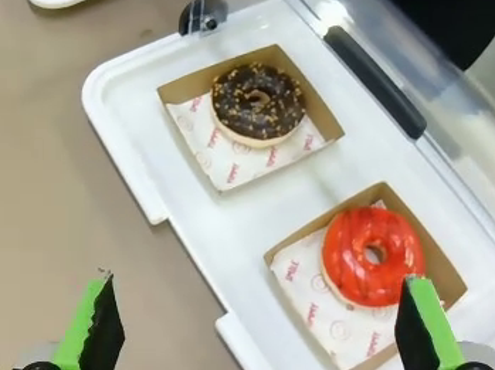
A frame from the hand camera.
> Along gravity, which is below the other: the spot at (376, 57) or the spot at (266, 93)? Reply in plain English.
The spot at (266, 93) is lower.
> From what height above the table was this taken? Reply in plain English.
It's 436 millimetres up.
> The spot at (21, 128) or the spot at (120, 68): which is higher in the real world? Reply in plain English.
It's the spot at (120, 68).
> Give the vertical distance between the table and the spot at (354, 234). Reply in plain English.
Its height is 42 millimetres.
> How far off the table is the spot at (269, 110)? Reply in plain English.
Its height is 40 millimetres.
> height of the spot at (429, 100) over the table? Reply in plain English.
Its height is 191 millimetres.
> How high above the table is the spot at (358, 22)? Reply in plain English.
Its height is 188 millimetres.
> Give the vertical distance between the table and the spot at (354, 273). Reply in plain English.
Its height is 39 millimetres.
